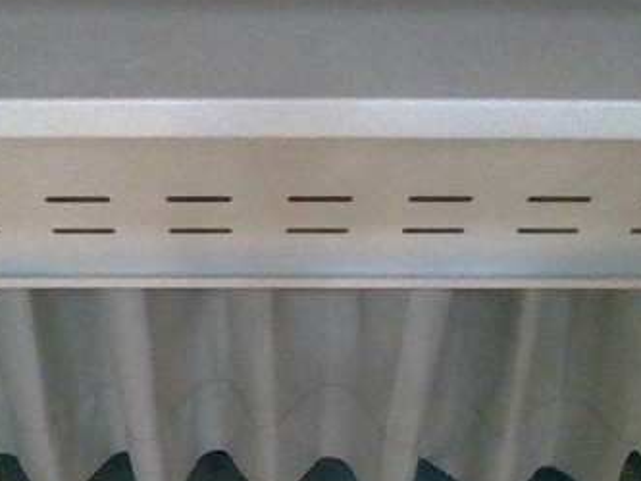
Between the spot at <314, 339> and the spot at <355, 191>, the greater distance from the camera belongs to the spot at <314, 339>.
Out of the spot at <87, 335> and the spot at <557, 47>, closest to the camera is the spot at <557, 47>.
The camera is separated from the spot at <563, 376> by 31 inches.
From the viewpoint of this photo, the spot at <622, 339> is 29 inches away.
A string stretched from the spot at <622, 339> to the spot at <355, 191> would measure 13 inches.
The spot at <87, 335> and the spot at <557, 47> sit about 19 inches from each other.
